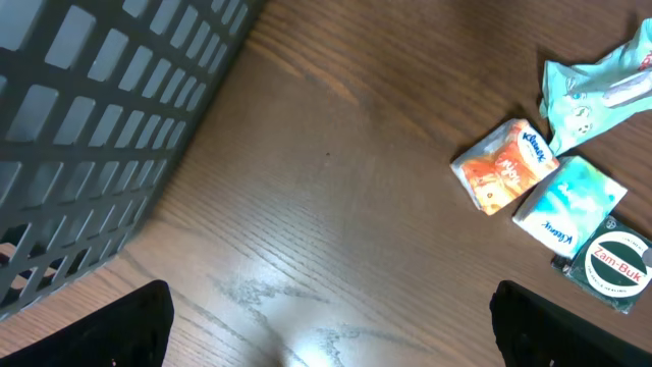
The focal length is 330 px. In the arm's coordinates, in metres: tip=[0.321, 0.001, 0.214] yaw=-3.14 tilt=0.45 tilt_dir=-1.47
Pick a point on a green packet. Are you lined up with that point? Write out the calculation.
Green packet: at (609, 269)
Spot straight below the gripper: (337, 219)
Gap right in the image ≈ 0.231 m
Gap up in the image ≈ -0.035 m
Image right, in the arm's axes = (cos(yaw), sin(yaw)) = (cos(-3.14), sin(-3.14)) = (-1.000, -0.002)
Image up, in the arm's axes = (-sin(yaw), cos(yaw)) = (0.002, -1.000)
Move = gap right × image right + gap up × image up = 0.231 × (-1.000, -0.002) + (-0.035) × (0.002, -1.000) = (-0.231, 0.035) m
Target = tip + move = (0.321, 0.001) + (-0.231, 0.035) = (0.090, 0.036) m
Length of the move = √((-0.231)² + 0.035²) = 0.234 m
Lined up (within 0.02 m)? 0.234 ≥ 0.02, so no
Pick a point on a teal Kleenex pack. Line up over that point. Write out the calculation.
Teal Kleenex pack: at (572, 202)
Spot straight below the gripper: (337, 219)
Gap right in the image ≈ 0.195 m
Gap up in the image ≈ 0.021 m
Image right, in the arm's axes = (cos(yaw), sin(yaw)) = (cos(-3.14), sin(-3.14)) = (-1.000, -0.002)
Image up, in the arm's axes = (-sin(yaw), cos(yaw)) = (0.002, -1.000)
Move = gap right × image right + gap up × image up = 0.195 × (-1.000, -0.002) + 0.021 × (0.002, -1.000) = (-0.195, -0.021) m
Target = tip + move = (0.321, 0.001) + (-0.195, -0.021) = (0.126, -0.020) m
Length of the move = √((-0.195)² + (-0.021)²) = 0.196 m
Already lined up (within 0.02 m)? 0.196 ≥ 0.02, so no
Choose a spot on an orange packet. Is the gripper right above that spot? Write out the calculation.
Orange packet: at (510, 161)
Spot straight below the gripper: (337, 219)
Gap right in the image ≈ 0.143 m
Gap up in the image ≈ 0.054 m
Image right, in the arm's axes = (cos(yaw), sin(yaw)) = (cos(-3.14), sin(-3.14)) = (-1.000, -0.002)
Image up, in the arm's axes = (-sin(yaw), cos(yaw)) = (0.002, -1.000)
Move = gap right × image right + gap up × image up = 0.143 × (-1.000, -0.002) + 0.054 × (0.002, -1.000) = (-0.143, -0.054) m
Target = tip + move = (0.321, 0.001) + (-0.143, -0.054) = (0.178, -0.053) m
Length of the move = √((-0.143)² + (-0.054)²) = 0.153 m
Lined up (within 0.02 m)? 0.153 ≥ 0.02, so no
